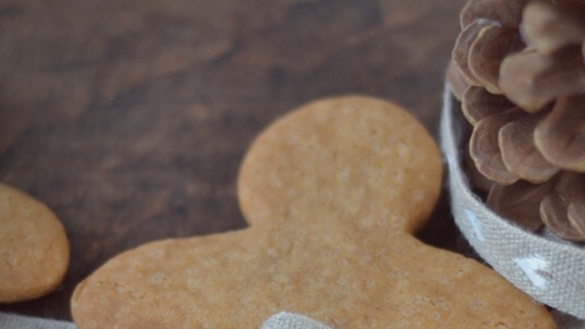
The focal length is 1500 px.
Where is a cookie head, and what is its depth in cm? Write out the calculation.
Location: (342, 167)
Endpoints: (240, 171), (440, 162)
Apparent span = sqrt((440 - 240)^2 + (171 - 162)^2) = 200 px
True span ≈ 4.1 cm
Distance from the camera = focal length * true span / apparent span = 1500 * 4.1 / 200 = 30.7 cm
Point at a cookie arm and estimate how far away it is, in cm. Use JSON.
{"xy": [149, 296], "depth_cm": 29.0}
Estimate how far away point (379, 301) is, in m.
0.29
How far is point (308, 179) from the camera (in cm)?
30.8
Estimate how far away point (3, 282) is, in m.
0.30
